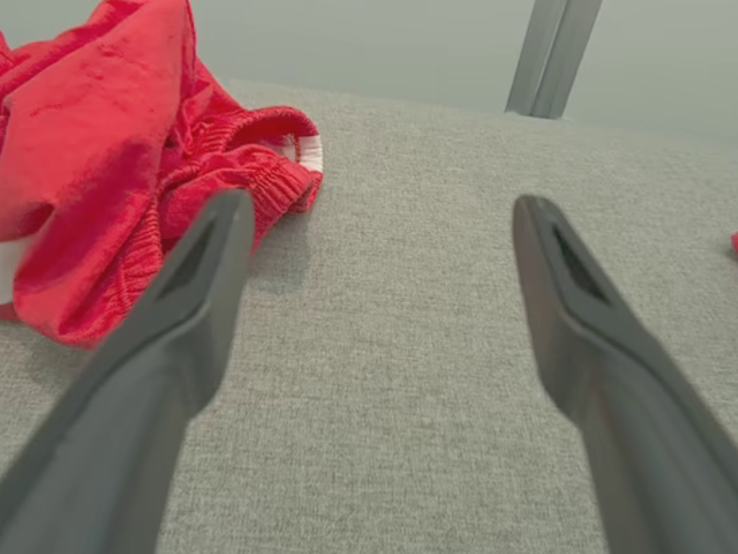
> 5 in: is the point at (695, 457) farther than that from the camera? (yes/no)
no
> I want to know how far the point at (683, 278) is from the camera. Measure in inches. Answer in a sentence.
The depth of the point at (683, 278) is 13.2 in.
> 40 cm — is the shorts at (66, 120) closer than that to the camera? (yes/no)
yes
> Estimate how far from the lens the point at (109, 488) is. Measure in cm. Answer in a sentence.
Seen from the camera, the point at (109, 488) lies at a depth of 6.6 cm.
